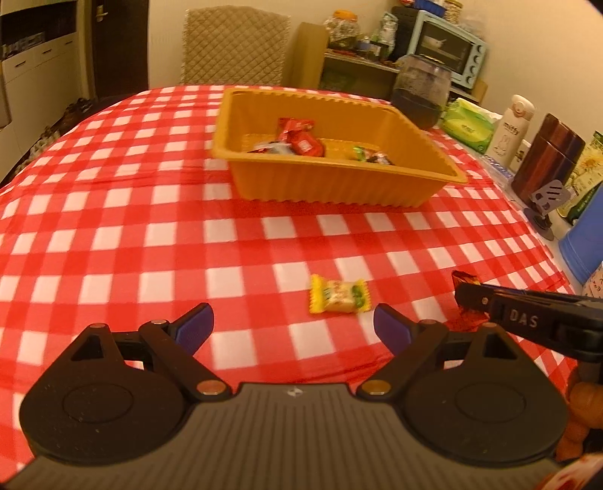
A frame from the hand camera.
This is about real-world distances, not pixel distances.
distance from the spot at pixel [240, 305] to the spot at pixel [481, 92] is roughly 1543 millimeters
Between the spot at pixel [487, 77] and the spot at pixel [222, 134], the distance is 1490 millimeters.
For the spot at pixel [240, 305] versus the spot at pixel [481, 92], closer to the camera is the spot at pixel [240, 305].
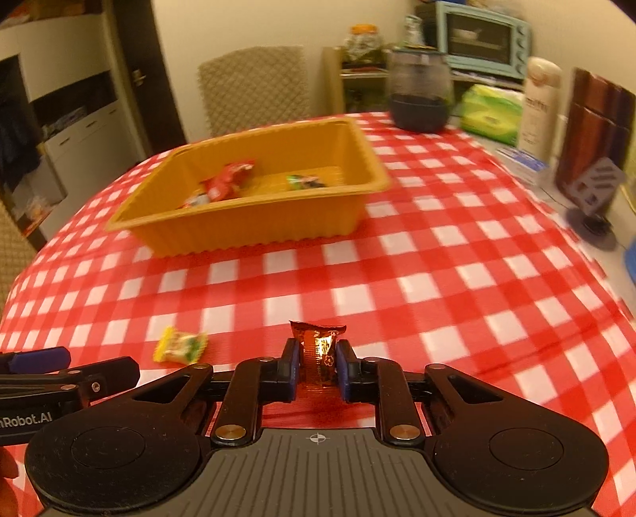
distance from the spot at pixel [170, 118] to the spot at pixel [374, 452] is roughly 3348 millimeters
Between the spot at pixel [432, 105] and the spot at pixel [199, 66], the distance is 950 millimeters.
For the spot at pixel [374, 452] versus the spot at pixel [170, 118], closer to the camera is the spot at pixel [374, 452].
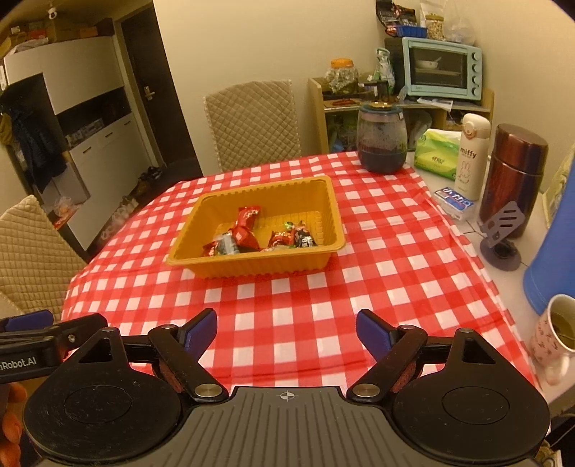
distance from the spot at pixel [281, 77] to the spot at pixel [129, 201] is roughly 2008 millimeters
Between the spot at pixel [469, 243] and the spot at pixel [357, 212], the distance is 224 millimeters.
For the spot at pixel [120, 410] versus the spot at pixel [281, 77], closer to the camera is the spot at pixel [120, 410].
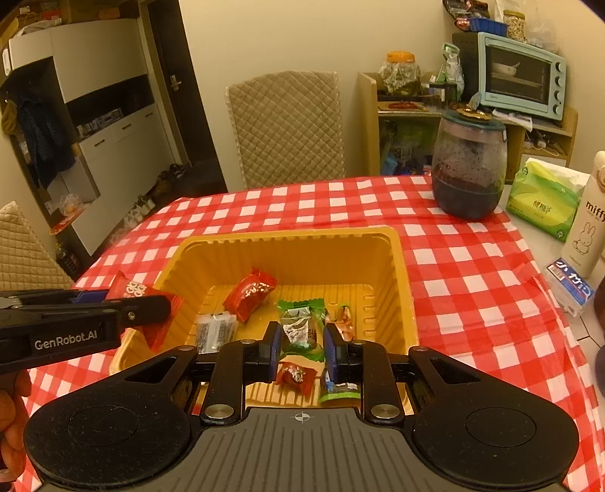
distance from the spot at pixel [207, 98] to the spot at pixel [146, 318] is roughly 1310 millimeters
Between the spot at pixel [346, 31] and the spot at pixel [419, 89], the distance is 403 millimeters.
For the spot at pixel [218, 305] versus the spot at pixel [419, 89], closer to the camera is the spot at pixel [218, 305].
